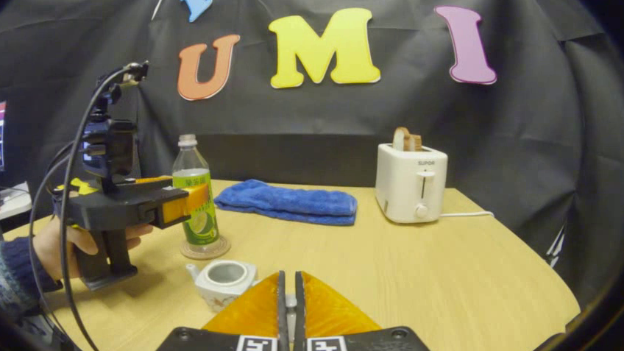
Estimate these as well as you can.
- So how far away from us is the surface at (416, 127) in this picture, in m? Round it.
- 0.64m
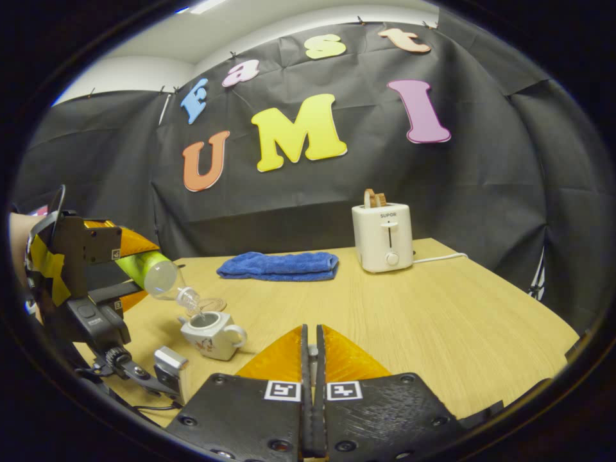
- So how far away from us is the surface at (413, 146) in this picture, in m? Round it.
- 0.56m
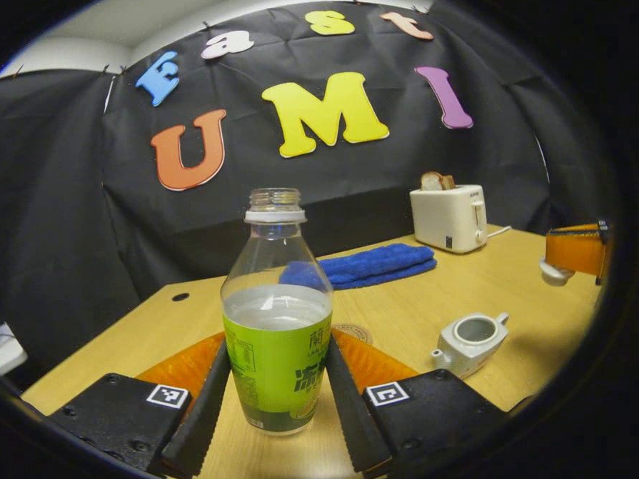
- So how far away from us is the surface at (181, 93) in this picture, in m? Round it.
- 0.54m
